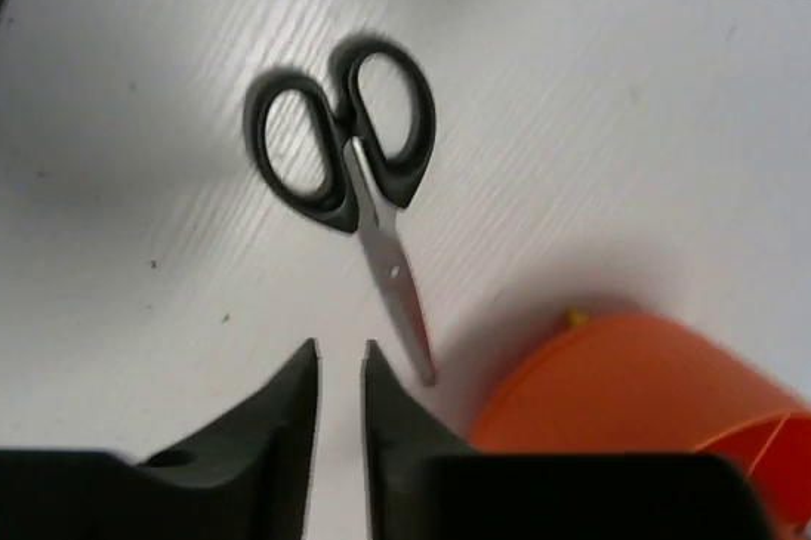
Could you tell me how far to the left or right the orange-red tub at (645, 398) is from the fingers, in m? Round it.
0.12 meters to the right
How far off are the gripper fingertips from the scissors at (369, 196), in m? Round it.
0.08 meters
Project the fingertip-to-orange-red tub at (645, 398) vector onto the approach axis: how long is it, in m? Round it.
0.03 meters
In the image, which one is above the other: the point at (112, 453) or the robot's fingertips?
the robot's fingertips
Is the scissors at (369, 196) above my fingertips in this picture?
yes
